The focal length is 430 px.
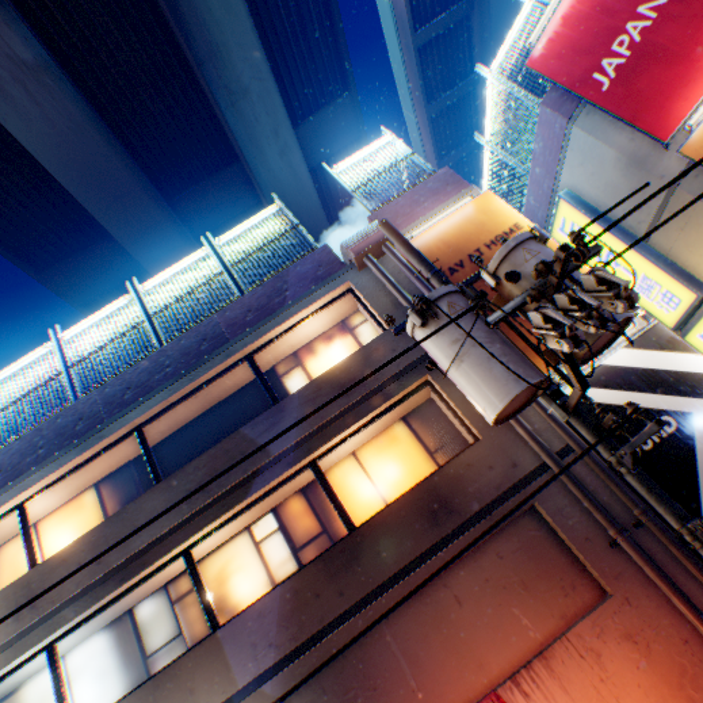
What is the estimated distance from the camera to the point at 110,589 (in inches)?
307

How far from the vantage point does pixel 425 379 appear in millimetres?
8563

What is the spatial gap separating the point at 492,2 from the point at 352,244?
18030 millimetres

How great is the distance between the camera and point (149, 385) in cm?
990

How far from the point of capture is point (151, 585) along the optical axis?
27.7ft

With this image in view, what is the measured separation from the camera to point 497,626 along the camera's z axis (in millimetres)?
6338

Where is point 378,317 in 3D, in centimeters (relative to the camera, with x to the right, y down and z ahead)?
(62, -69, 942)

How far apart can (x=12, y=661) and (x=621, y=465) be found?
10274 millimetres

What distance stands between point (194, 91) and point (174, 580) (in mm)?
18977

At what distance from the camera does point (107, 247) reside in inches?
850

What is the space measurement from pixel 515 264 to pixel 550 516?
4.19 meters

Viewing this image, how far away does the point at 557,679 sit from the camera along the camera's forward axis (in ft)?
18.5

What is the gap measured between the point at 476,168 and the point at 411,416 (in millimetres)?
25806

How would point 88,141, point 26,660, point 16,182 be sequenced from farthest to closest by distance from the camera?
point 16,182 → point 88,141 → point 26,660

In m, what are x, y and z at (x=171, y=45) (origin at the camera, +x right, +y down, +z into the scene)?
(-6.80, -11.62, 17.92)

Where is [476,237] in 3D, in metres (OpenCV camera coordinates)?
(2.77, -2.46, 9.53)

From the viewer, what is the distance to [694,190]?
8.92m

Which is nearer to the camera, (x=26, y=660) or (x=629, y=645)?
(x=629, y=645)

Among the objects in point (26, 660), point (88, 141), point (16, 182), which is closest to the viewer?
point (26, 660)

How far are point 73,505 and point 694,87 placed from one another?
16.0m

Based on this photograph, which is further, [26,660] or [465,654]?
[26,660]

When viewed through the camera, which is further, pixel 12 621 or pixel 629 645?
pixel 12 621

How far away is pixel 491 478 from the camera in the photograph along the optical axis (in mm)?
7171
